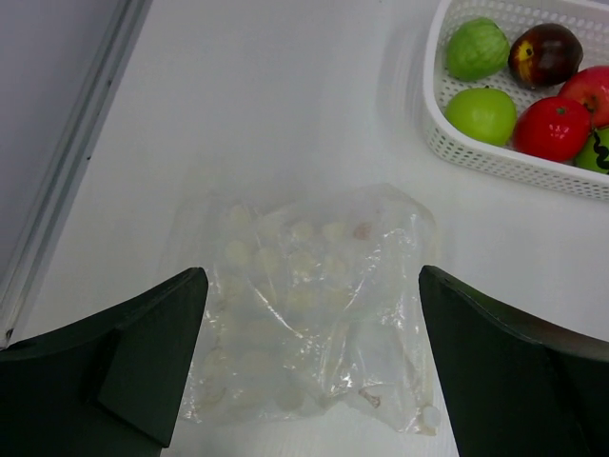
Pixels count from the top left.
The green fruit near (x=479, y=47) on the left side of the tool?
No.
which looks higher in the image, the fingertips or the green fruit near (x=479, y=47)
The green fruit near (x=479, y=47).
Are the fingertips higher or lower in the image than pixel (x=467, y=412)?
Higher.
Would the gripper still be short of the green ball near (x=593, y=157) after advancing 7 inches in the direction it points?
Yes.
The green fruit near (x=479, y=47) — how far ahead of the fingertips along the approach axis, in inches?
15.3 inches.
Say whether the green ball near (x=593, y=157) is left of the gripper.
No.
